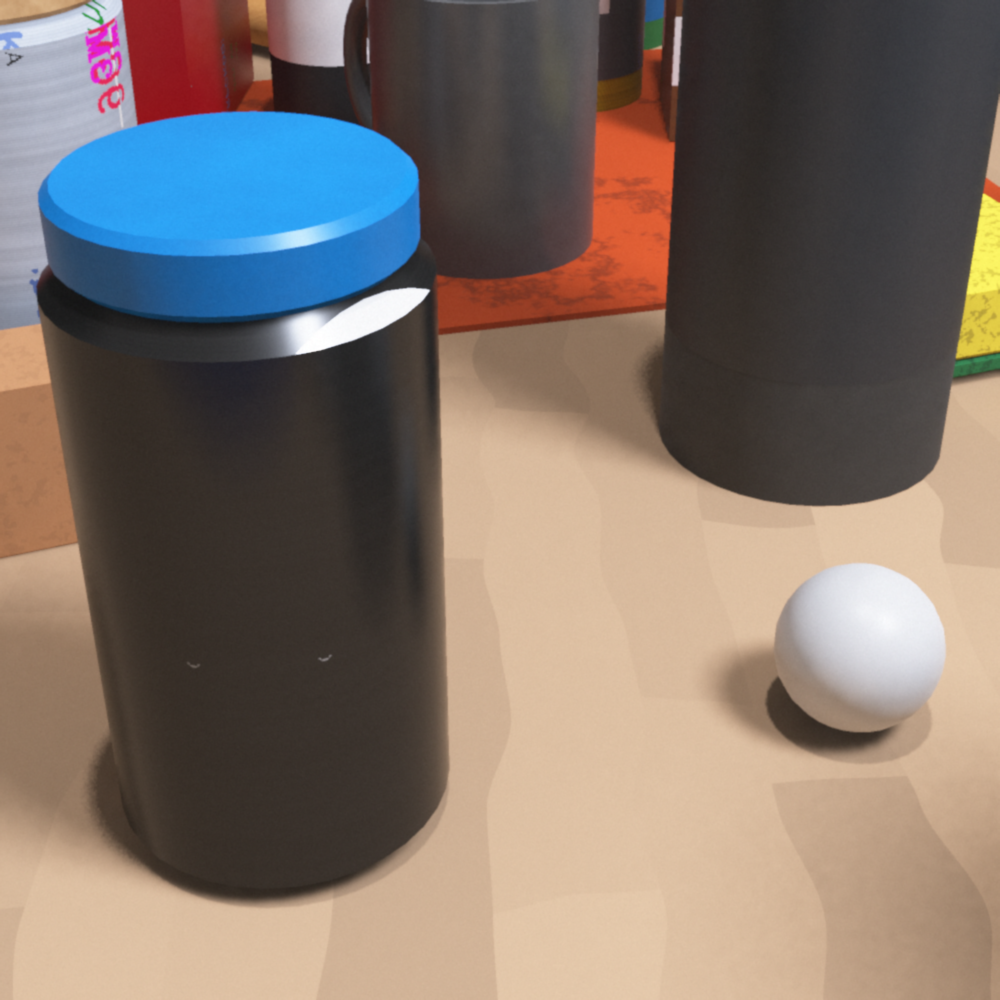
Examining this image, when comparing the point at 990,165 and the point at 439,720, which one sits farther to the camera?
the point at 990,165

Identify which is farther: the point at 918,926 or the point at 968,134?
the point at 968,134

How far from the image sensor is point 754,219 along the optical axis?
1.431 feet

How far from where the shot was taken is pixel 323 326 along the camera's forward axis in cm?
27.8

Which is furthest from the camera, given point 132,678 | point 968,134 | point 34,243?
point 34,243

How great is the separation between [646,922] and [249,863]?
83mm

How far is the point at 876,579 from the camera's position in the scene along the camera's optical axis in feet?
1.226

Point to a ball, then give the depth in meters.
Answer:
(859, 647), 0.365 meters

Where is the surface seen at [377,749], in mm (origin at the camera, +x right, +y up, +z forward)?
(-25, -51, 329)

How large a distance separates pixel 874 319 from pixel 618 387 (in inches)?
4.49

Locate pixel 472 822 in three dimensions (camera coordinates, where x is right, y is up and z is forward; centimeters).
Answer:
(-0.6, -7.2, 36.3)

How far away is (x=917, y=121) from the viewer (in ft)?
1.362

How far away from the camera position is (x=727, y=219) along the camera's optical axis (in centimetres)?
44.2

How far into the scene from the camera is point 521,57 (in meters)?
0.563

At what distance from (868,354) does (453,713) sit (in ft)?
0.512

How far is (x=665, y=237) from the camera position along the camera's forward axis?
63.8cm

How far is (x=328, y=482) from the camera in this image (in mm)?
291
